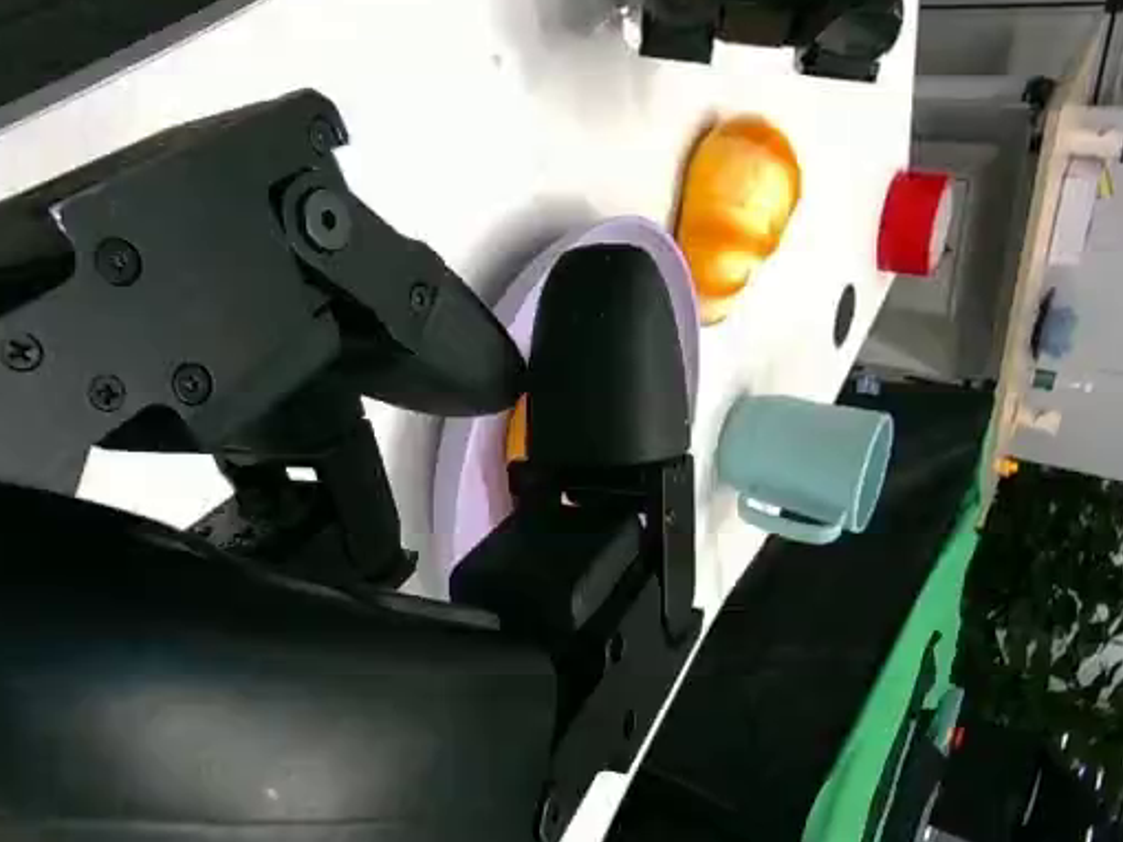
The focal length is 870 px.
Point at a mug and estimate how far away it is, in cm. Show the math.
Position in the image: (804, 463)
Endpoints: (715, 456), (883, 484)
Size in the image = √((883 − 715)² + (484 − 456)²) = 170 px
Physical size ≈ 11.3 cm
Distance from the camera = focal length × physical size ÷ size in the image = 870 × 11.3 ÷ 170 = 57.8 cm
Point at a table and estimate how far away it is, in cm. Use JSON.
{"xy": [833, 181], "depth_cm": 63.6}
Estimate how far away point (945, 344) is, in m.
2.167
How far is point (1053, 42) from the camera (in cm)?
207.3
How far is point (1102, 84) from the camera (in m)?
2.048
